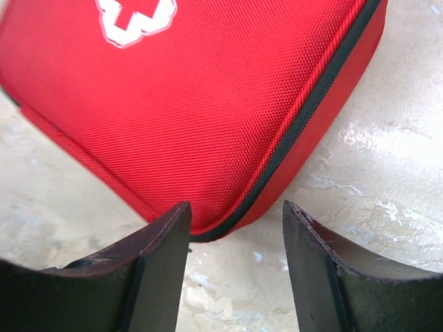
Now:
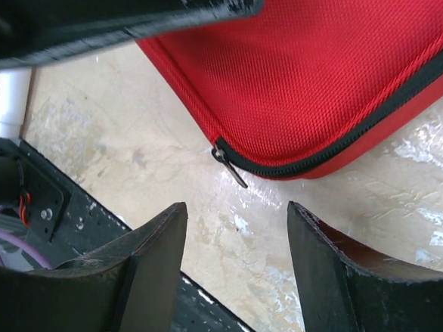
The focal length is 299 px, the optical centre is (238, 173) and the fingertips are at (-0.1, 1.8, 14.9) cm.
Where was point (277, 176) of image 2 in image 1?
[217, 236]
